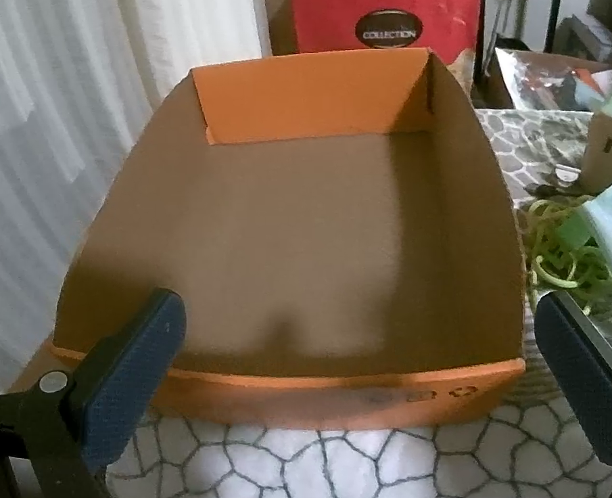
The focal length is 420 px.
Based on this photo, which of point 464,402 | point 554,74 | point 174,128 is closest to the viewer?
point 464,402

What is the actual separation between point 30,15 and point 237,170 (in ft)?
0.909

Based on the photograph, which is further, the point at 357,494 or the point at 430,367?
the point at 430,367

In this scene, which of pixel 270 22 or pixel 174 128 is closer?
pixel 174 128

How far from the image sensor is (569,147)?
0.367 meters

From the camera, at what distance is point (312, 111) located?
396mm

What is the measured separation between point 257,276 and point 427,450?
179 mm

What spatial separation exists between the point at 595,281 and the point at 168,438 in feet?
1.029

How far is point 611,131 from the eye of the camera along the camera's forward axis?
27.1 centimetres

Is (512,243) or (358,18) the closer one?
(512,243)

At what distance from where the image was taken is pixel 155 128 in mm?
324

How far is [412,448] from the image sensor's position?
0.746 ft

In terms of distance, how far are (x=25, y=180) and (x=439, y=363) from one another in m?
0.447

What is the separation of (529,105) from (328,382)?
2.326 feet

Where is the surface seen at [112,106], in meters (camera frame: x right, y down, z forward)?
(-0.223, -0.148, 0.418)

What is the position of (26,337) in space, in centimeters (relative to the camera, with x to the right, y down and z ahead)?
(-36.2, 13.2, 44.7)

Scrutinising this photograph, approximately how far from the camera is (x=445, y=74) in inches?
12.68

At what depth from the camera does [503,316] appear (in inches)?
7.83

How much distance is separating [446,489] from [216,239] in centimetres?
26.0

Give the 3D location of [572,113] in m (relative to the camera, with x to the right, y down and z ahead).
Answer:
(0.312, -0.149, 0.401)

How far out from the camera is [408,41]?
656 millimetres

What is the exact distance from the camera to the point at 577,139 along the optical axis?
374mm

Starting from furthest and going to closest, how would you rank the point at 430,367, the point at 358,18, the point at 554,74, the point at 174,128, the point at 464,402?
the point at 554,74 > the point at 358,18 > the point at 174,128 > the point at 430,367 > the point at 464,402
